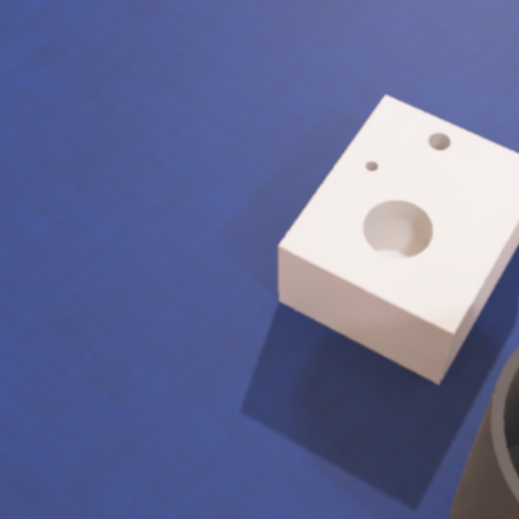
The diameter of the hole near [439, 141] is 10 mm.
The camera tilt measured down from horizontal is 58 degrees.
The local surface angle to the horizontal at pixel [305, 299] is 90 degrees.
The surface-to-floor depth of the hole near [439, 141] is 9 mm.
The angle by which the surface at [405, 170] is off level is 0 degrees.
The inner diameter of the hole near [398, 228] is 28 mm.
